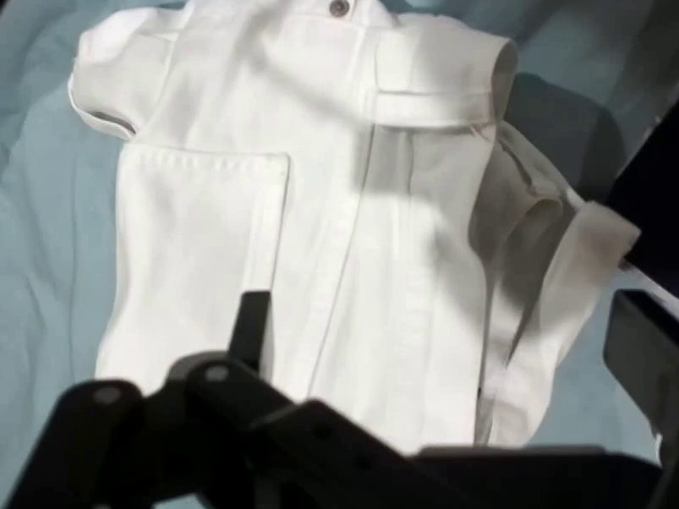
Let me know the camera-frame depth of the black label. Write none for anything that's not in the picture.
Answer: none
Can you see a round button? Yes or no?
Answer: Yes
